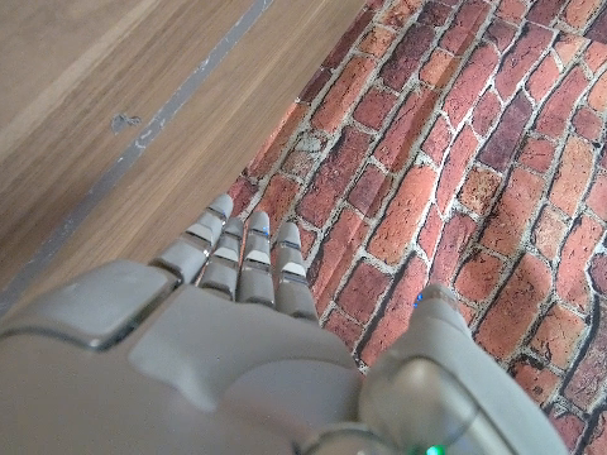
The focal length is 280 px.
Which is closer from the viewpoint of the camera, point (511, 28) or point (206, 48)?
point (206, 48)

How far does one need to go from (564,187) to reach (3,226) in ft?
2.646

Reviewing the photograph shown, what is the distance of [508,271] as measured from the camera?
52.9 centimetres

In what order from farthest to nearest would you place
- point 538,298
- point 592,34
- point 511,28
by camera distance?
point 592,34
point 511,28
point 538,298

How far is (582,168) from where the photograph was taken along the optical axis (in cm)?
60.3

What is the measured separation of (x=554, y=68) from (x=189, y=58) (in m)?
0.785

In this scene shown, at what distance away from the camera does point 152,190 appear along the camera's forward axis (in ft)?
0.902

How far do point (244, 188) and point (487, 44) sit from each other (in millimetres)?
561

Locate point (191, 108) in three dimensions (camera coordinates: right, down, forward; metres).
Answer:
(-0.106, -0.103, 0.261)

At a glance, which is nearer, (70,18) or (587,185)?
(70,18)

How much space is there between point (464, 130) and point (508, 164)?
0.370 feet

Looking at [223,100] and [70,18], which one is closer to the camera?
[70,18]

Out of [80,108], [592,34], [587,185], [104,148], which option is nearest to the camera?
[80,108]

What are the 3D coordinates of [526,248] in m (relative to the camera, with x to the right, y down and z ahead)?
(0.398, 0.036, 0.531)

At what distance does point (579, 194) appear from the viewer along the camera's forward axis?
22.90 inches

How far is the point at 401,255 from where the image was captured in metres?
0.480

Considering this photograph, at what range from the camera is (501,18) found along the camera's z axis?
0.651m

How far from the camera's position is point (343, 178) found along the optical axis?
0.514 meters

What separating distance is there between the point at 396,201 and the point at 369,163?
0.081 meters

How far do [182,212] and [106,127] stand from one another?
0.641 ft

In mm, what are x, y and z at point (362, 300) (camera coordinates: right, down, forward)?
(95, 110, 463)

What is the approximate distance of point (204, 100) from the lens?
27.3 cm

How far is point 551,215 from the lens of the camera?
55.9cm
